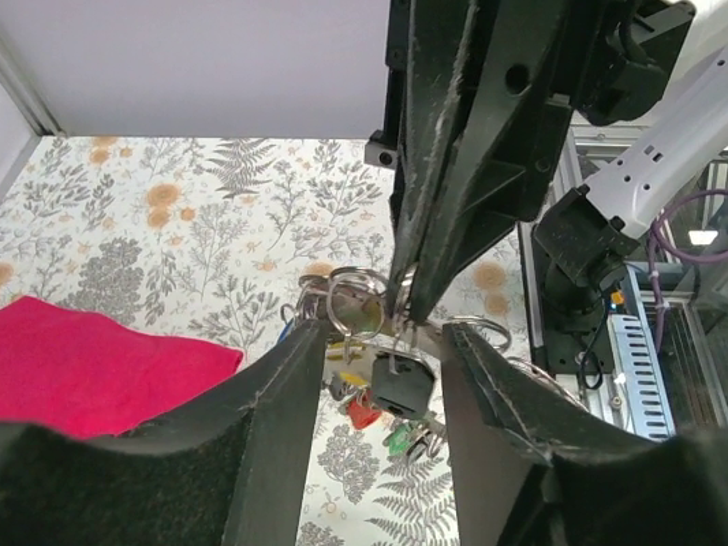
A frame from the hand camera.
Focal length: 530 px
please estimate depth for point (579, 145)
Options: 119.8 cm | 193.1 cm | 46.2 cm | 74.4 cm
74.4 cm
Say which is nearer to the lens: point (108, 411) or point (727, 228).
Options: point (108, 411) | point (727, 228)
point (108, 411)
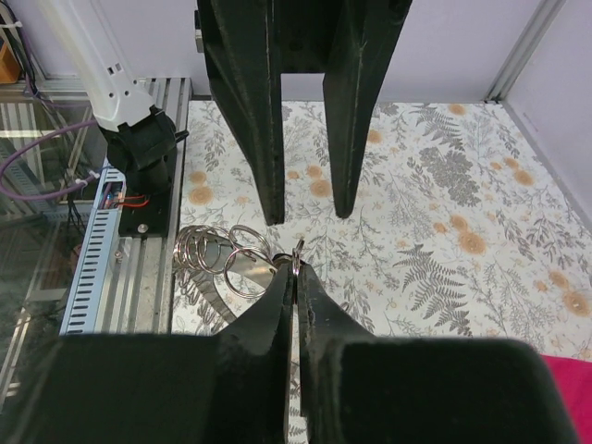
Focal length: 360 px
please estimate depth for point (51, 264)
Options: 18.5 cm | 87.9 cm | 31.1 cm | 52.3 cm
87.9 cm
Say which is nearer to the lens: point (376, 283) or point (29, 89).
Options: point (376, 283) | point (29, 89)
point (376, 283)
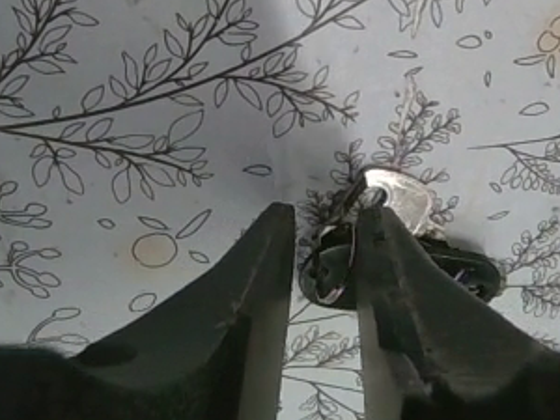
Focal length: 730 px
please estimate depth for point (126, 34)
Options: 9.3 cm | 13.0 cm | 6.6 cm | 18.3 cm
13.0 cm
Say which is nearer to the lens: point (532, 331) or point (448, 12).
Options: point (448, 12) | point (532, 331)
point (448, 12)
